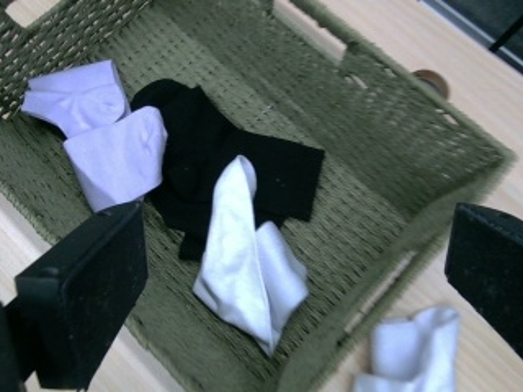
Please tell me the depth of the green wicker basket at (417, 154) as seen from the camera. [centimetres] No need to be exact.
around 32 centimetres
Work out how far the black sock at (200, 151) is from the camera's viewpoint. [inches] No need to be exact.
around 14 inches
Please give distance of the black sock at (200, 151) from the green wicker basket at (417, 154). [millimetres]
around 202 millimetres
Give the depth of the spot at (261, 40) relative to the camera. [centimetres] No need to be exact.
around 38 centimetres
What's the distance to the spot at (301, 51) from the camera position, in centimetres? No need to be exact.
around 33 centimetres
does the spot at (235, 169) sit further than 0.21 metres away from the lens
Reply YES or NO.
YES
